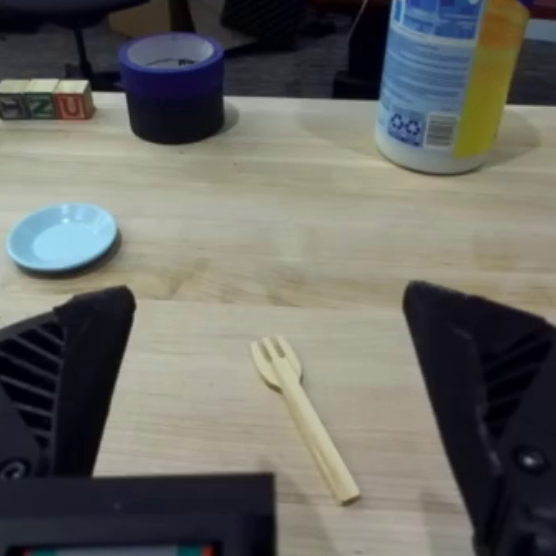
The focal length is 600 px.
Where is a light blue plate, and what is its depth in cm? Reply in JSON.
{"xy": [66, 235], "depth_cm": 45.3}
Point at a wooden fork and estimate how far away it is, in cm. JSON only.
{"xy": [278, 364], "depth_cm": 35.6}
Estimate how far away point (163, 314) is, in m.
0.40
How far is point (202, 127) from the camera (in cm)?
56.6
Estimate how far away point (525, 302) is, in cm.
40.5
